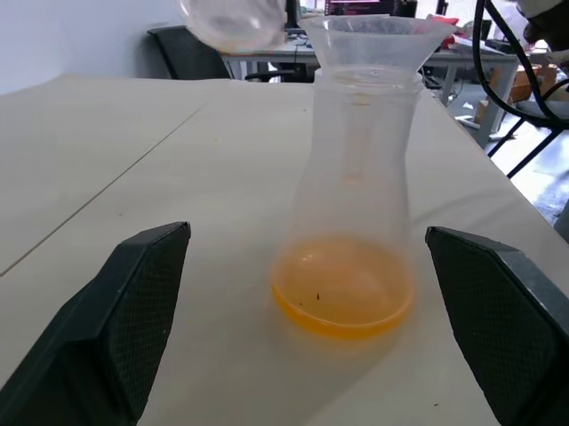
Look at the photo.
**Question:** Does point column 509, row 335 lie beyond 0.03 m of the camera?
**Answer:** Yes

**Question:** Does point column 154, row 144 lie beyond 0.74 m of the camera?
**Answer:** No

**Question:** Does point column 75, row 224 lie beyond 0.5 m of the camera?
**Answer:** No

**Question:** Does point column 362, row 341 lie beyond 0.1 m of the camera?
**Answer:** Yes

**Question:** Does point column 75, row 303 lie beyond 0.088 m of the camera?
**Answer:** No

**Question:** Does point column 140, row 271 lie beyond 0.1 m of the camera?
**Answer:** No

